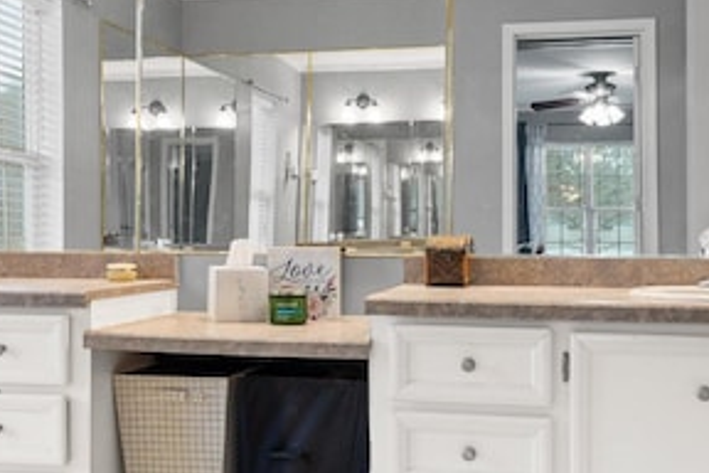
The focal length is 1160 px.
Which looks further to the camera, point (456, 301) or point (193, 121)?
point (193, 121)

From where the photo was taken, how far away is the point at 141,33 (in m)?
3.44

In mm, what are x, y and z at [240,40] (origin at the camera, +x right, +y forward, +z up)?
(-340, 3391, 581)

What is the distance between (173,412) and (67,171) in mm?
949

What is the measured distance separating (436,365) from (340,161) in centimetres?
83

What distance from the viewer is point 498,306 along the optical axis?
2603 mm

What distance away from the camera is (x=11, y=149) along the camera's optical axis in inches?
139

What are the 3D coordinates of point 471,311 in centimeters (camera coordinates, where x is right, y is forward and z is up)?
(26, 262, -17)

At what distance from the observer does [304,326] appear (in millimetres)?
3018

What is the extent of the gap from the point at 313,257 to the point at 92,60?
3.10 feet

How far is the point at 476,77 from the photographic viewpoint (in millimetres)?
3251

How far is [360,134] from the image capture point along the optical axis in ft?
10.8

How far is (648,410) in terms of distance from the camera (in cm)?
257

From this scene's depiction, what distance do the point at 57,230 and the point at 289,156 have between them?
2.54 feet

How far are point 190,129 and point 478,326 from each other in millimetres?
1207

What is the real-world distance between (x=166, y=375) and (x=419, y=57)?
1.14 metres

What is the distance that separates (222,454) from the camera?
294 centimetres

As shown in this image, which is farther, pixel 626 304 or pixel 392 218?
pixel 392 218

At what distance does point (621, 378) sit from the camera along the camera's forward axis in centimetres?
258

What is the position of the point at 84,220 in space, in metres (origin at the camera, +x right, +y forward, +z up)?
(-0.82, 3.48, 0.05)

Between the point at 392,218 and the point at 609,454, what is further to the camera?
the point at 392,218
